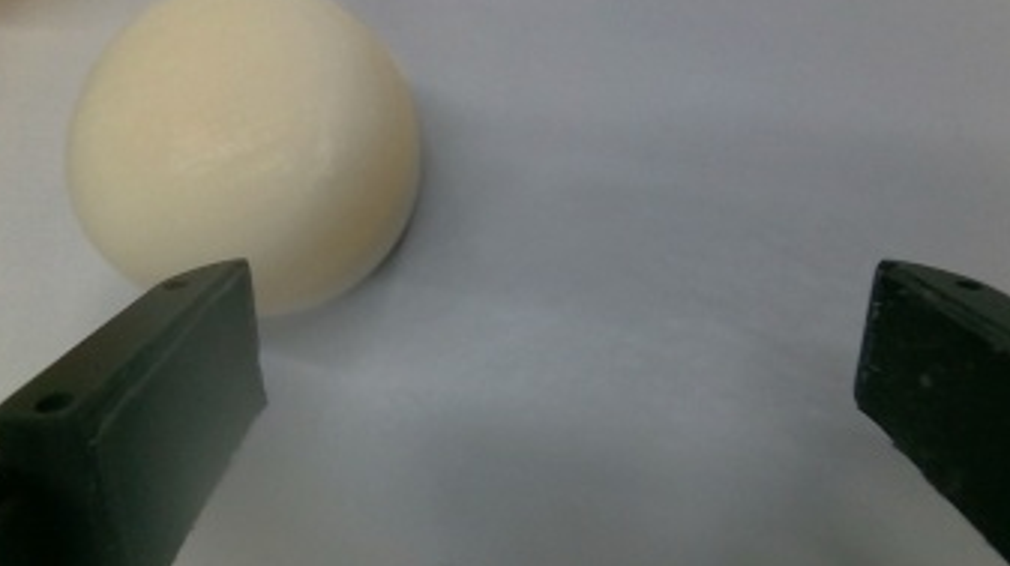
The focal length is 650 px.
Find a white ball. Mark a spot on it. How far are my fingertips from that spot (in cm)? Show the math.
Where the fingertips would meet: at (548, 280), depth ≈ 11.2 cm
White ball: at (244, 160), depth ≈ 11.3 cm
Forward = object depth − fingertip depth = 11.3 − 11.2 = 0.1 cm
Right of the fingertips ≈ -5.3 cm
Down from the fingertips ≈ -2.1 cm
Straight-line distance = √(forward² + right² + down²) = √(0.1² + (-5.3)² + (-2.1)²) = 5.7 cm
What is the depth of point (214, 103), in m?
0.116
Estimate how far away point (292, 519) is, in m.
0.136
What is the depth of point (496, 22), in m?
0.151
